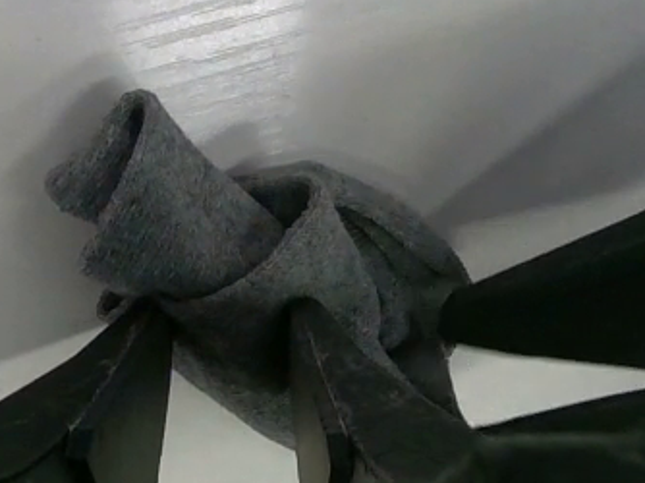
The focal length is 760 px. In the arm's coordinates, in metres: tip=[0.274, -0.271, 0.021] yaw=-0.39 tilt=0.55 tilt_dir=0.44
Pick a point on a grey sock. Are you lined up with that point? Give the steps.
Grey sock: pixel (209, 244)
Spot straight below the gripper: (226, 309)
Offset right in the image ≈ -0.006 m
Offset up in the image ≈ 0.019 m
Image right, in the arm's axes = (cos(yaw), sin(yaw)) = (cos(-0.39), sin(-0.39)) = (0.925, -0.380)
Image up, in the arm's axes = (-sin(yaw), cos(yaw)) = (0.380, 0.925)
Move = offset right · image right + offset up · image up = -0.006 · (0.925, -0.380) + 0.019 · (0.380, 0.925) = (0.002, 0.020) m
Target = tip + move = (0.274, -0.271) + (0.002, 0.020) = (0.276, -0.251) m
Distance to move = √(0.002² + 0.020²) = 0.02010 m
Lined up (within 0.02 m)? 0.02010 ≥ 0.02, so no
